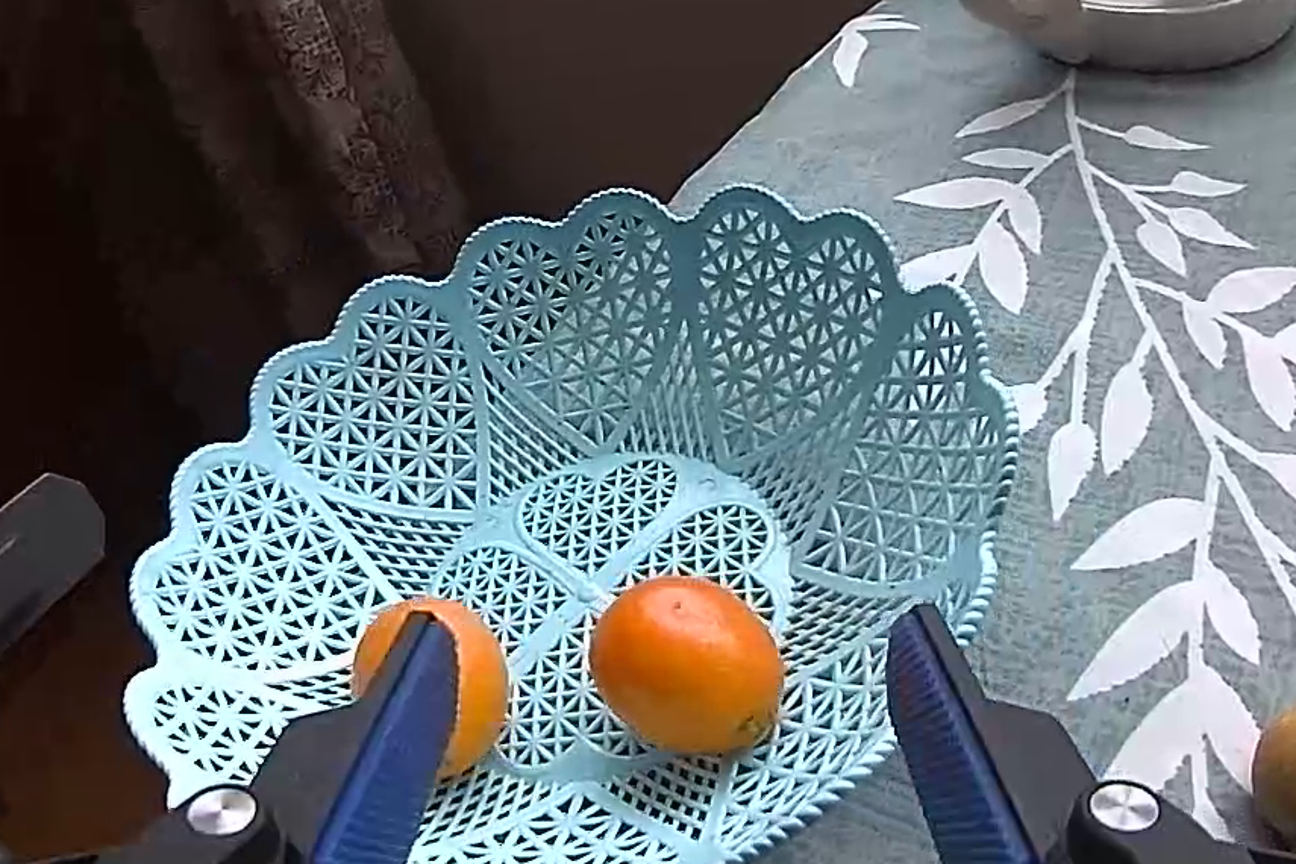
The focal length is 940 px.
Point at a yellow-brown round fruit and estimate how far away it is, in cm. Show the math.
Position in the image: (684, 657)
Edges: (590, 666), (782, 666)
Apparent size = 782 - 590 = 192 px
Physical size ~ 4.0 cm
Distance from the camera = focal length * physical size / apparent size = 940 * 4.0 / 192 = 19.6 cm
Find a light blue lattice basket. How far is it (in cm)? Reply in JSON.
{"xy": [625, 390], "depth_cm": 28.3}
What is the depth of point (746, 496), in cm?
25.1
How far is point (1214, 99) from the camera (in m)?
0.312
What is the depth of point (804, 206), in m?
0.329
